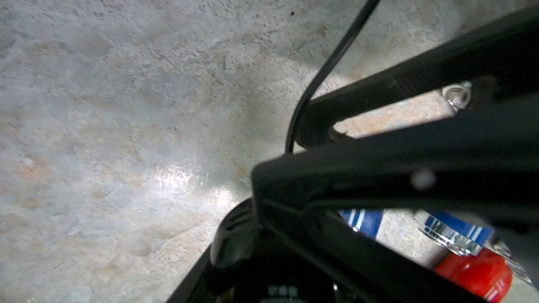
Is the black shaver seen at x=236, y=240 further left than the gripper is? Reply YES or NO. YES.
